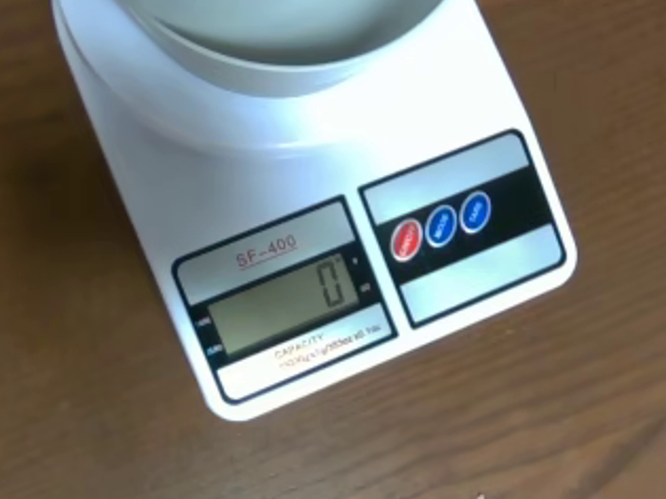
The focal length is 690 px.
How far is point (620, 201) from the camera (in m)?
0.28
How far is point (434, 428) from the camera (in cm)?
26.3
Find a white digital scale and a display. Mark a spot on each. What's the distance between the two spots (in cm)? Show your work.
White digital scale: pixel (345, 214), depth ≈ 24.8 cm
Display: pixel (309, 294), depth ≈ 24.6 cm
Gap across the image ≈ 3.2 cm
Depth gap = 24.8 - 24.6 = 0.2 cm
Total distance = √(gap across the image² + depth gap²) = √(3.2² + 0.2²) = 3.2 cm
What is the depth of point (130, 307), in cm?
25.8
